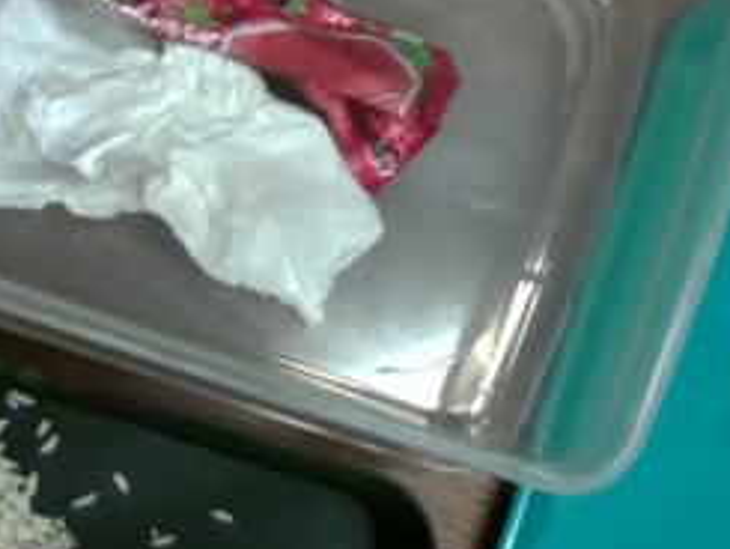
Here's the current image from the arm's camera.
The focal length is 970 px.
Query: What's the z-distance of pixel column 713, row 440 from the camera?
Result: 13.0 inches.
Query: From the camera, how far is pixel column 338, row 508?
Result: 12.1 inches.
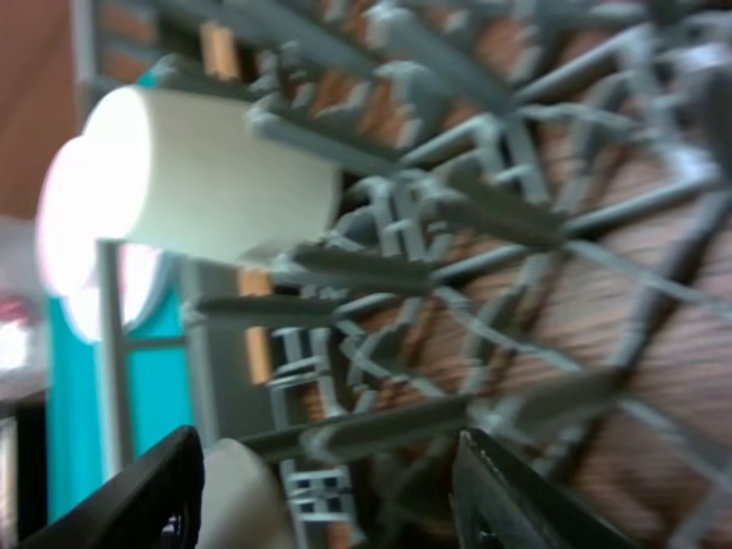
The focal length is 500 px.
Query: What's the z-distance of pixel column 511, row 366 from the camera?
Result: 7.5 inches.
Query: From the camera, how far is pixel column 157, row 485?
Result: 2.8 inches.
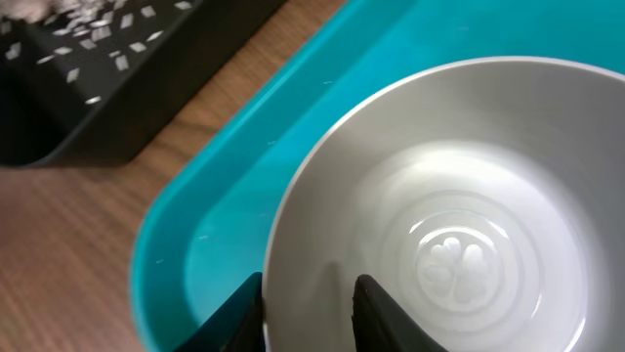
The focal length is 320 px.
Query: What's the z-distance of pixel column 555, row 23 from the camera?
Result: 5.2 inches.
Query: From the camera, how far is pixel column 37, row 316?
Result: 5.8 inches.
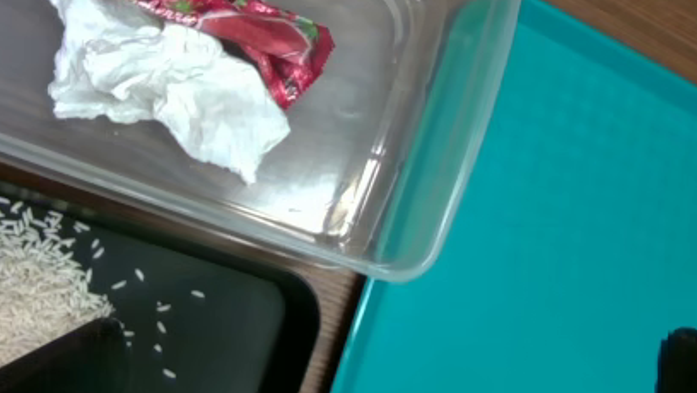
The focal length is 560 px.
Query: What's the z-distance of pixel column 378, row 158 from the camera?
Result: 13.0 inches.
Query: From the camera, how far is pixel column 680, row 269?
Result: 15.3 inches.
